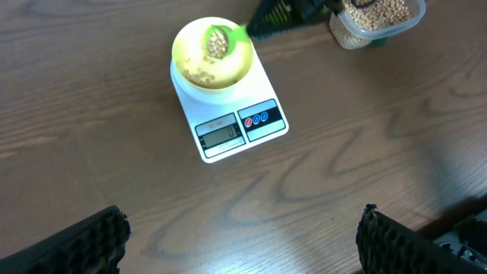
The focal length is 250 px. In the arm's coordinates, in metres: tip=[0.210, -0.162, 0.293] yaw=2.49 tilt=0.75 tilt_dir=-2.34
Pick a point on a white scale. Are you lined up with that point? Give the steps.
White scale: at (232, 125)
Spot straight below the gripper: (223, 214)
Offset right in the image ≈ 0.010 m
Offset up in the image ≈ 0.137 m
Image right, in the arm's axes = (cos(yaw), sin(yaw)) = (cos(2.49), sin(2.49)) = (-0.795, 0.606)
Image up, in the arm's axes = (-sin(yaw), cos(yaw)) = (-0.606, -0.795)
Move = offset right × image right + offset up × image up = 0.010 × (-0.795, 0.606) + 0.137 × (-0.606, -0.795) = (-0.091, -0.103) m
New position = tip + move = (0.210, -0.162) + (-0.091, -0.103) = (0.119, -0.265) m
Distance to move = √((-0.091)² + (-0.103)²) = 0.137 m
Lined up (within 0.02 m)? 0.137 ≥ 0.02, so no
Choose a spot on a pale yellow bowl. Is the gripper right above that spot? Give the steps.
Pale yellow bowl: at (211, 73)
Spot straight below the gripper: (223, 214)
Offset right in the image ≈ -0.025 m
Offset up in the image ≈ 0.210 m
Image right, in the arm's axes = (cos(yaw), sin(yaw)) = (cos(2.49), sin(2.49)) = (-0.795, 0.606)
Image up, in the arm's axes = (-sin(yaw), cos(yaw)) = (-0.606, -0.795)
Move = offset right × image right + offset up × image up = -0.025 × (-0.795, 0.606) + 0.210 × (-0.606, -0.795) = (-0.107, -0.182) m
New position = tip + move = (0.210, -0.162) + (-0.107, -0.182) = (0.103, -0.344) m
Distance to move = √((-0.107)² + (-0.182)²) = 0.211 m
Lined up (within 0.02 m)? 0.211 ≥ 0.02, so no
